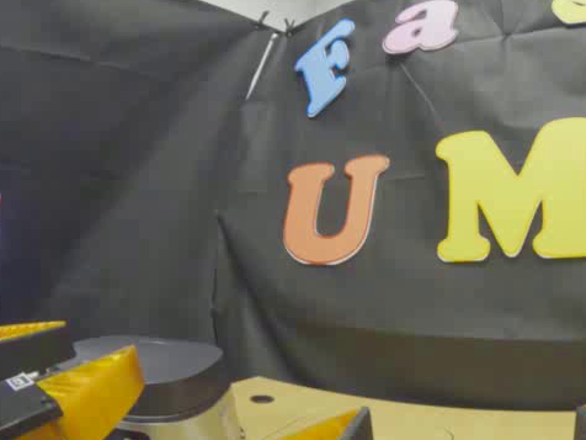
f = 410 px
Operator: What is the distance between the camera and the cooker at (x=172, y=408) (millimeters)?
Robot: 385 millimeters.
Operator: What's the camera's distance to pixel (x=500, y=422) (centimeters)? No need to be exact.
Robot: 58 centimeters.
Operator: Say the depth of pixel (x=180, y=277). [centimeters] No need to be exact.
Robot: 127 centimeters.
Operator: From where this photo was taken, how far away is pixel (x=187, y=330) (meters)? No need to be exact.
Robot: 1.24 meters.
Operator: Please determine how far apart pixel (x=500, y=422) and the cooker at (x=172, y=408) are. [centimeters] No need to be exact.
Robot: 58 centimeters.
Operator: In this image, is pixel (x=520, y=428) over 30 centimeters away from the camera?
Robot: Yes.
